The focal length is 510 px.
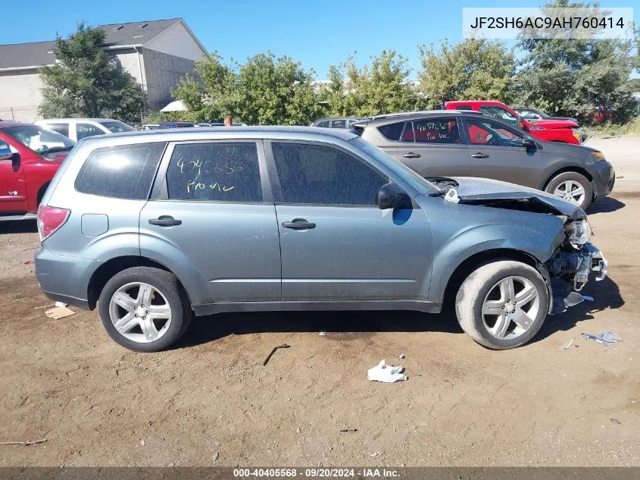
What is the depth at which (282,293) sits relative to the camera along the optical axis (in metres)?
4.08

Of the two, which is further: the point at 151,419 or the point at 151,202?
the point at 151,202

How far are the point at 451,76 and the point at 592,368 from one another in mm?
28472

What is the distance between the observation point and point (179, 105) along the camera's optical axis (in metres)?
35.5

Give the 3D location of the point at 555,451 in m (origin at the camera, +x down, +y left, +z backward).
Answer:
(1.21, -1.34, -2.93)

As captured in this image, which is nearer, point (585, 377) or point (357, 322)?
point (585, 377)

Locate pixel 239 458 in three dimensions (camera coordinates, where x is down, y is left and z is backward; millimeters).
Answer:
(1268, 467, -2986)

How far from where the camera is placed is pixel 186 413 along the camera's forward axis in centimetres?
344

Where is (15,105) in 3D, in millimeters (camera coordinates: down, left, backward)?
(-9910, 22507, -37969)

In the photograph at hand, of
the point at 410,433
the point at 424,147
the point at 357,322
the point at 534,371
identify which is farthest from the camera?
the point at 424,147

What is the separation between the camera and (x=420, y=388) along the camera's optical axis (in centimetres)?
362

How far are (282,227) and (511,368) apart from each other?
6.62 ft

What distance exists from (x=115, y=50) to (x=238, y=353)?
3714cm

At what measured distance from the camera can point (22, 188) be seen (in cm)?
825

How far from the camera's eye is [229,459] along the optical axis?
2977 mm

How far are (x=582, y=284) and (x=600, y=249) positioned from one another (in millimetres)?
2809

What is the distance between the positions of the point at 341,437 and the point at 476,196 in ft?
7.24

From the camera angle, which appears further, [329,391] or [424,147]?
[424,147]

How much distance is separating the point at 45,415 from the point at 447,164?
6656 millimetres

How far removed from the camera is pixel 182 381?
12.5ft

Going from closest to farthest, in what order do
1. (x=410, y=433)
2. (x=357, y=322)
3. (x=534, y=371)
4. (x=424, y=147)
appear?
1. (x=410, y=433)
2. (x=534, y=371)
3. (x=357, y=322)
4. (x=424, y=147)

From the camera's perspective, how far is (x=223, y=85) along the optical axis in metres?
28.9

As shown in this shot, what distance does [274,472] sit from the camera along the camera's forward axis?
287 cm
